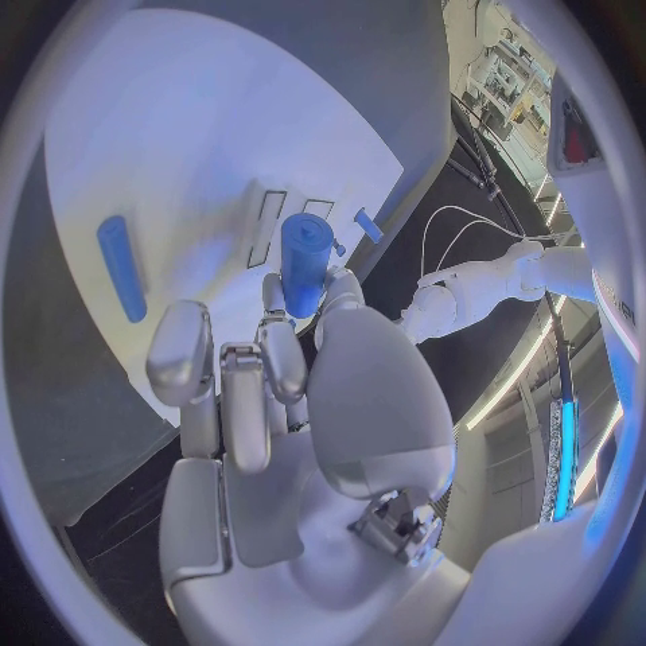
Q: what's the real distance pixel x=267, y=246 to pixel x=377, y=131
Report lengths in cm.
A: 15.2
Q: what depth is pixel x=392, y=277 at
Report lengths in cm.
A: 75.8
Q: Work out how far pixel x=377, y=131 is from the camera's viewpoint. Report lengths in cm.
A: 14.3
